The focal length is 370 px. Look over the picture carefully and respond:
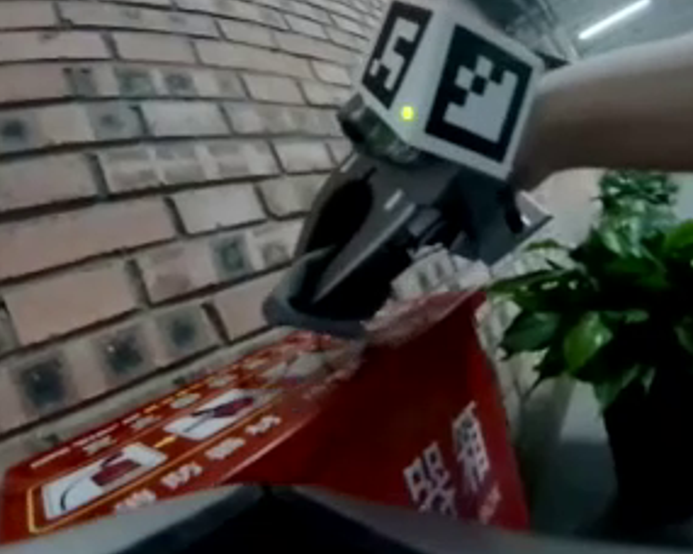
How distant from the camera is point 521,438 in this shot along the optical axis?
32.68 inches

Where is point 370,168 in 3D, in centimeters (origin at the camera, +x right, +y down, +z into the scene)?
(1.6, -6.8, 23.3)

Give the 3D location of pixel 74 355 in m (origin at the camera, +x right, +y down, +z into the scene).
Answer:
(-0.221, 0.064, 0.242)

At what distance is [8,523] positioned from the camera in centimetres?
10.0

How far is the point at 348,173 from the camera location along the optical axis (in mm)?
249

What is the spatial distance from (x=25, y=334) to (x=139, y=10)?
0.453 metres

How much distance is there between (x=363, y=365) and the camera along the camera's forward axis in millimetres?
203

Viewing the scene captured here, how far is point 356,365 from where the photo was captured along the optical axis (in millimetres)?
208

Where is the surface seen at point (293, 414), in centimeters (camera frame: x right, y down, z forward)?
(-2.2, 6.3, 15.9)

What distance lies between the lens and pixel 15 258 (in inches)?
8.82

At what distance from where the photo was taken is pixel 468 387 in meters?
0.277

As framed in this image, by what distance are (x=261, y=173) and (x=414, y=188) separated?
308 millimetres

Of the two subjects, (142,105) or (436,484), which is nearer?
(436,484)

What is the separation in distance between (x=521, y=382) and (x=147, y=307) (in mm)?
902

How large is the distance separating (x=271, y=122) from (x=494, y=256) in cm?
38.0

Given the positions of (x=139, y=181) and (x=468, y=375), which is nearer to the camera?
(x=468, y=375)

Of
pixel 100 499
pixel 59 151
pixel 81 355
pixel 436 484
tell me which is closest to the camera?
pixel 100 499

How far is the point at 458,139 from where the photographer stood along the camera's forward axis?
172 mm

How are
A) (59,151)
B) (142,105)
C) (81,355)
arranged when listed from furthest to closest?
(142,105), (59,151), (81,355)

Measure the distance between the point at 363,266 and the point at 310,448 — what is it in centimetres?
10.7

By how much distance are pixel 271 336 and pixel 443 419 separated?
0.219m

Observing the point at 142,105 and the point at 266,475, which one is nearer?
the point at 266,475

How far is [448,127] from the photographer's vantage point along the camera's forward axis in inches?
6.62
